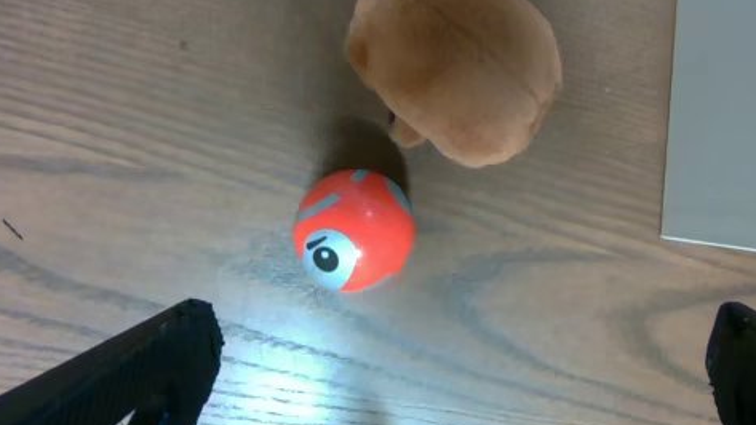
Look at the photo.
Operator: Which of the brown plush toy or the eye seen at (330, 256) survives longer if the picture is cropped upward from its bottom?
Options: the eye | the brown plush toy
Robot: the brown plush toy
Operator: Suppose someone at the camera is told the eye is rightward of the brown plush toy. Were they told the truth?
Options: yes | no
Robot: no
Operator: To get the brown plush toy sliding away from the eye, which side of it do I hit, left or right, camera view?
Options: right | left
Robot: left
